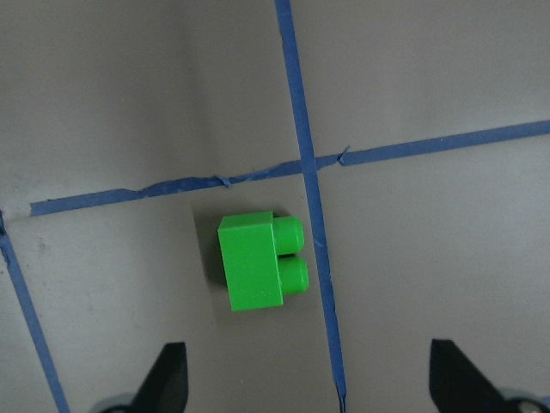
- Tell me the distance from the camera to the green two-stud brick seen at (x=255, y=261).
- 27.4 cm
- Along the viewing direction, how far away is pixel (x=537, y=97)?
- 27.7 cm
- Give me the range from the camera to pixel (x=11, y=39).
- 26.8 cm
